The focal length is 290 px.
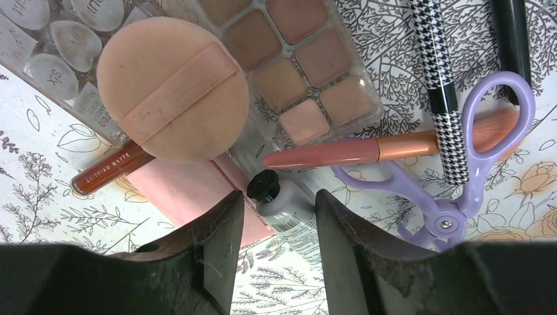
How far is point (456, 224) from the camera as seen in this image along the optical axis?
5.37 inches

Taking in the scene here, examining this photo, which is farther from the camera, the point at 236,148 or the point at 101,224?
the point at 101,224

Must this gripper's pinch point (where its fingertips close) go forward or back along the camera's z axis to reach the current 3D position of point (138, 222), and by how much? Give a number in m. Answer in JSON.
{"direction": "forward", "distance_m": 0.033}

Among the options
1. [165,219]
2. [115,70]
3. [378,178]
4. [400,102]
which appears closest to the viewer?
[115,70]

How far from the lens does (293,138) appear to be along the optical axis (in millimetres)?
137

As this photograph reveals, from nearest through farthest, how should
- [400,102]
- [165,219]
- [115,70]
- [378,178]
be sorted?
[115,70] < [400,102] < [378,178] < [165,219]

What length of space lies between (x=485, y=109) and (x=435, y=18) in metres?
0.06

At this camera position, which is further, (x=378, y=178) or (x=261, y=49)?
(x=378, y=178)

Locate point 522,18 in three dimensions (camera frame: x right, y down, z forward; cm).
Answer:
(8.7, -5.2, 10.2)

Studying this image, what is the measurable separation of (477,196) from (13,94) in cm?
22.8

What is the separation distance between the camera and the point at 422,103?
0.13 meters

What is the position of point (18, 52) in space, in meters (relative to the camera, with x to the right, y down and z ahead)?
(-0.108, -0.045, 0.116)

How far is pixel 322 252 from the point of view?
0.427ft

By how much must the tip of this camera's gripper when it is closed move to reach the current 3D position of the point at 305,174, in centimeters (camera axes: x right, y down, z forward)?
(1.4, -1.1, 0.5)

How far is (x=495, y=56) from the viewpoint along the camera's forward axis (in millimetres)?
116

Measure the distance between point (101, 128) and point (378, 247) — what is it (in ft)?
0.43

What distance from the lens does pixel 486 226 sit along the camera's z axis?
16.6 cm

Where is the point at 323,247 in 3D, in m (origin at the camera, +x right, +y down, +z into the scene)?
(0.019, 0.039, 0.127)

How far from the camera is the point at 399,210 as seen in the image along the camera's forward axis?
0.537 feet

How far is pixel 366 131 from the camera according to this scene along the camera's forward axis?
0.453 ft

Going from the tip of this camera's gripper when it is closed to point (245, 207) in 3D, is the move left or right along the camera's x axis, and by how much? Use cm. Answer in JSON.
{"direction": "left", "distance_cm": 1.8}

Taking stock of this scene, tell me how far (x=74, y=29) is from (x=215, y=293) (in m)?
0.11

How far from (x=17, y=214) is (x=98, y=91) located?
13.3cm

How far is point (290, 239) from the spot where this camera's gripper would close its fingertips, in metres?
0.03

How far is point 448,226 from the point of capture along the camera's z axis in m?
0.14

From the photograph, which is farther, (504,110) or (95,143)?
(95,143)

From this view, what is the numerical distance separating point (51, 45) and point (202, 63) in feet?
0.21
